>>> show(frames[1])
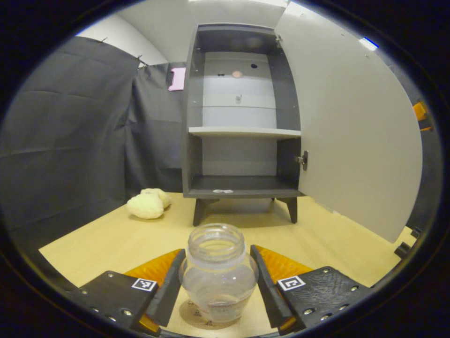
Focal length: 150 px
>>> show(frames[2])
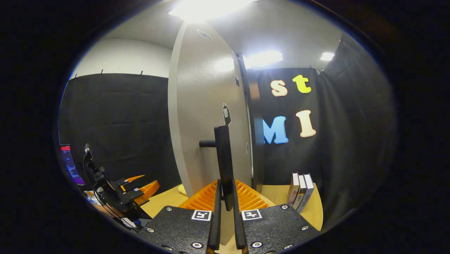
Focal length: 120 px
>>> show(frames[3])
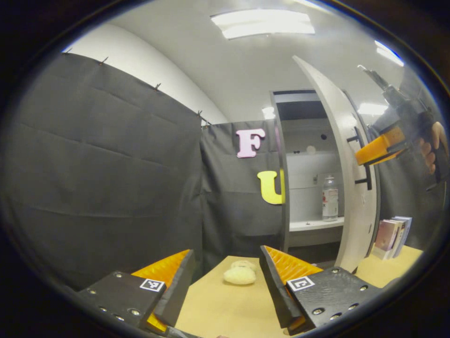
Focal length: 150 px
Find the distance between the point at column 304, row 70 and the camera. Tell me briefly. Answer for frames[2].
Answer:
Close to 91.1 centimetres.
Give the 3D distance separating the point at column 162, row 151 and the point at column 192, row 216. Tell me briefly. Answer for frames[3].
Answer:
63.6 centimetres
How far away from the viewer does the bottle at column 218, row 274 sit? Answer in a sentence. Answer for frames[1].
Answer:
The bottle at column 218, row 274 sits about 8.3 centimetres away.
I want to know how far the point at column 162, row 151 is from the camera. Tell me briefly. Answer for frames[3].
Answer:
About 102.8 centimetres from the camera.
